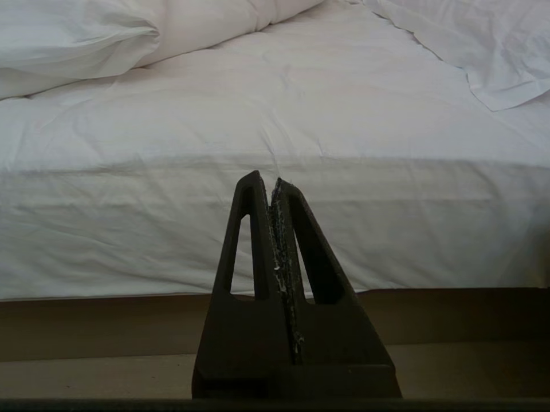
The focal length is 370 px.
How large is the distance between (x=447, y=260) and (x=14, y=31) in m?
0.68

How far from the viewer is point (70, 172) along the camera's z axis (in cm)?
44.1

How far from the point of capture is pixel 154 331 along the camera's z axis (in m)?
0.71

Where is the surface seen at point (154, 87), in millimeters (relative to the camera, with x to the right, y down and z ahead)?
(-193, -188, 575)

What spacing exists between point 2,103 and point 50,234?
0.21 metres

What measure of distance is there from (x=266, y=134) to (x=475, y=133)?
265 mm

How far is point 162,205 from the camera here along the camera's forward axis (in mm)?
464

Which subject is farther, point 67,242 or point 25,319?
point 25,319

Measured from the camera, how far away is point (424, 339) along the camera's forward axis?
823mm

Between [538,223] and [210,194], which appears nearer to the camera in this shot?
[210,194]

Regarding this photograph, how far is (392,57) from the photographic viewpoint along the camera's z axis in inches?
27.89

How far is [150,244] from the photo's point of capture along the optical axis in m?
0.49

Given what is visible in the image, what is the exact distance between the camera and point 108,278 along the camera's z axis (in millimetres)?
532

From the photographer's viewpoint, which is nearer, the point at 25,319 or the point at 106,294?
the point at 106,294

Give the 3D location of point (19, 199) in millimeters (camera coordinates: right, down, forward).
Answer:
(-328, -9, 447)

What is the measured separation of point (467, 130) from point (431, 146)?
0.200ft

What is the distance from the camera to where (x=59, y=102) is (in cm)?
51.9

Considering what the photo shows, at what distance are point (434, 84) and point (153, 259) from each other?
1.642 ft

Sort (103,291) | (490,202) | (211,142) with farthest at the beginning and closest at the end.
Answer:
1. (103,291)
2. (490,202)
3. (211,142)

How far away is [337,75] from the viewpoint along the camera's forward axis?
2.065ft

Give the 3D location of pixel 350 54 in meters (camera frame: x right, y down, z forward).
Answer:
(0.141, -0.290, 0.726)

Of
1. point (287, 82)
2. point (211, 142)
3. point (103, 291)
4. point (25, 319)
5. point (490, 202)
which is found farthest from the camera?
point (25, 319)

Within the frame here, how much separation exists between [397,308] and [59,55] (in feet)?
2.37
